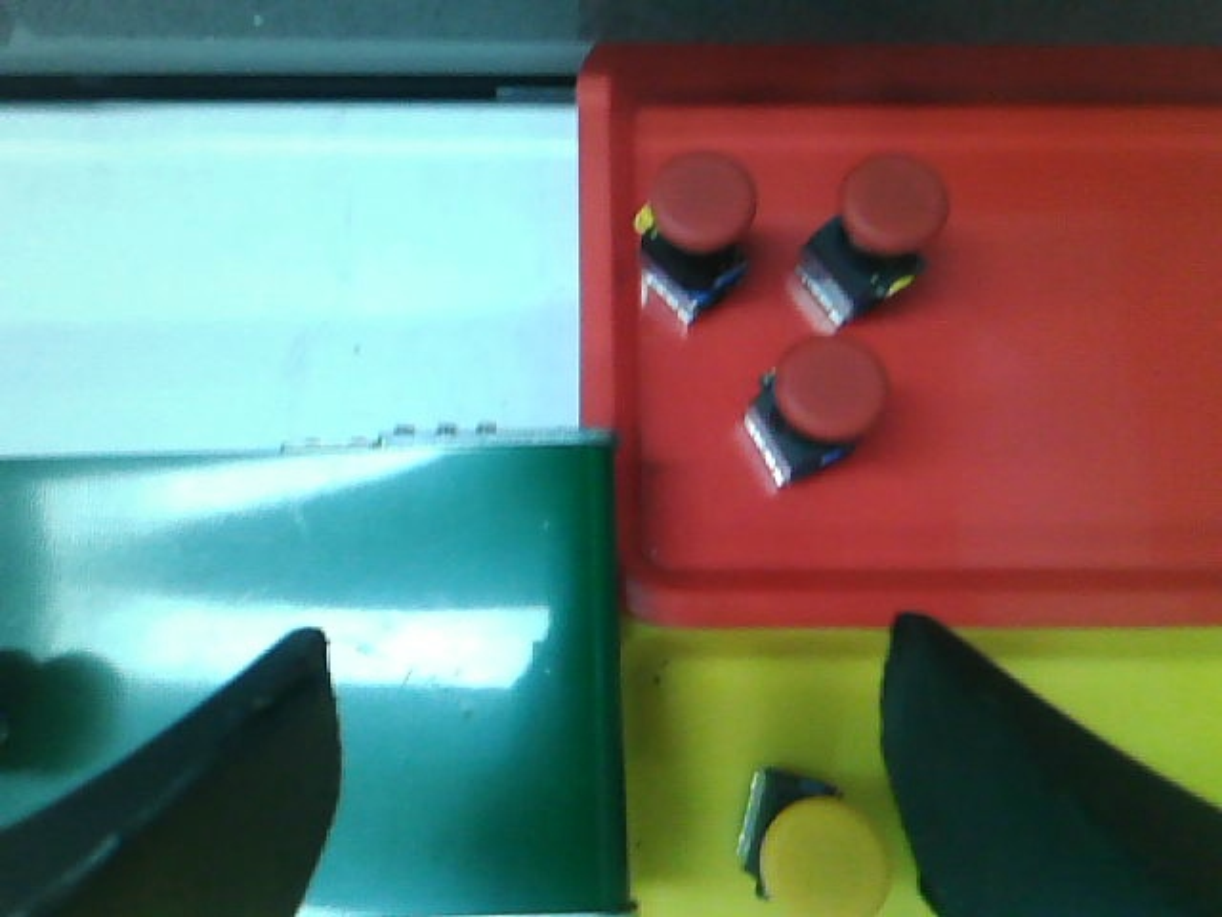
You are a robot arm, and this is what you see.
* **the red button @ (x=701, y=199) to the yellow button @ (x=825, y=868) straight line:** 8 in
* **closer to camera (the yellow button @ (x=825, y=868) vs the red button @ (x=701, y=199)):** the yellow button
